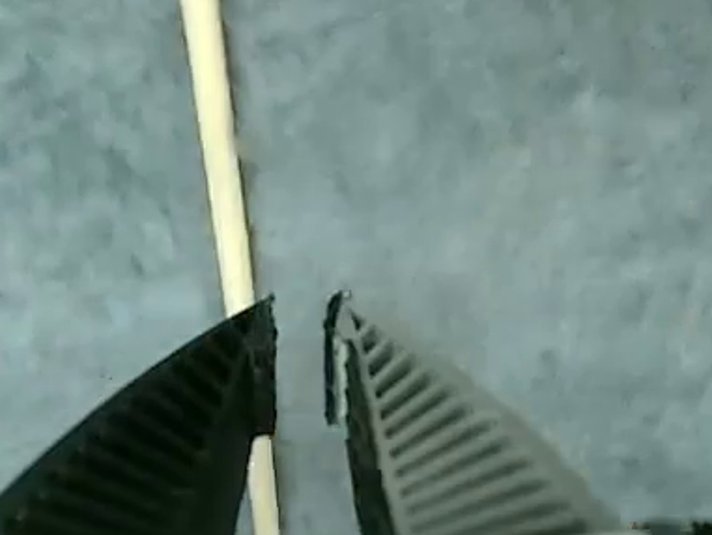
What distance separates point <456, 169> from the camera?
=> 15.6cm
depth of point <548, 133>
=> 15.4cm
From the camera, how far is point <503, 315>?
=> 17.6cm
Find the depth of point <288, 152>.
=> 15.1cm
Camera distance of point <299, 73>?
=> 14.3cm
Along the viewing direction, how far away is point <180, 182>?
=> 15.2cm
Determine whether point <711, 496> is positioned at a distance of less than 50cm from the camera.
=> yes
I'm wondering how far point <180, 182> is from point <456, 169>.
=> 5.1cm
